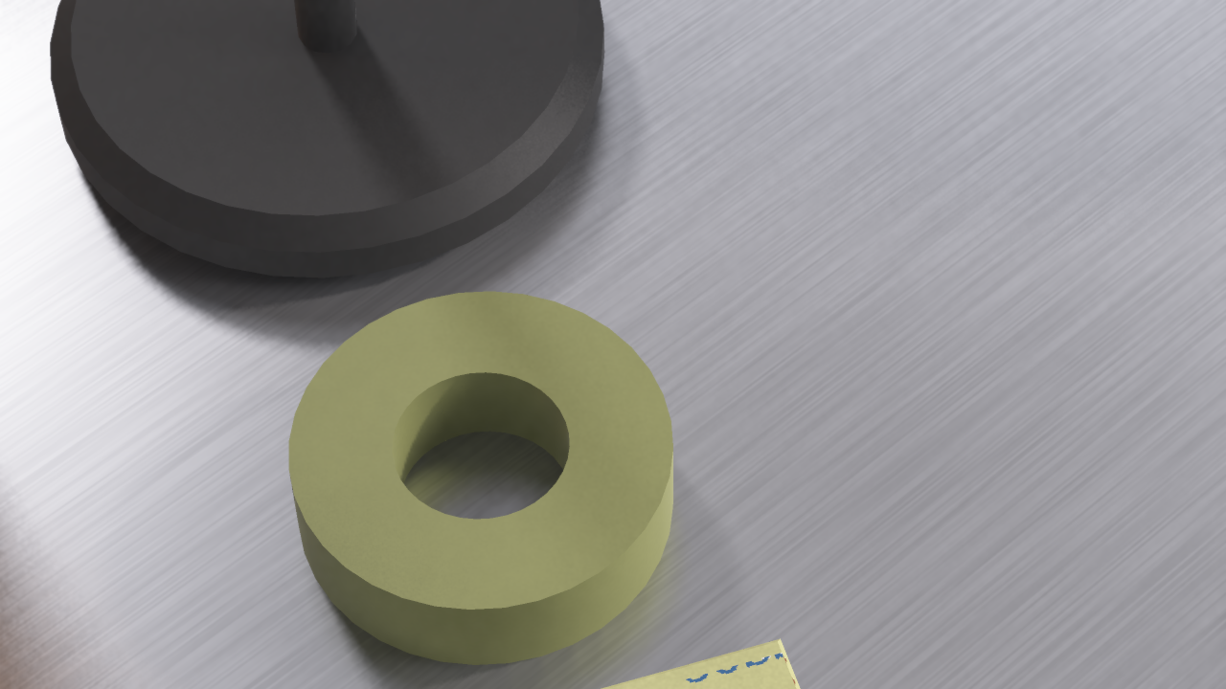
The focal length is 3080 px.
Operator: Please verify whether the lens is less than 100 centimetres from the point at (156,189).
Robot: Yes.
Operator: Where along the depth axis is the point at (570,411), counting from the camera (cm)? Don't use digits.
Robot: Fifty-six centimetres.
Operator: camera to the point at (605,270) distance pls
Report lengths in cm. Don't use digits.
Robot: Sixty centimetres.
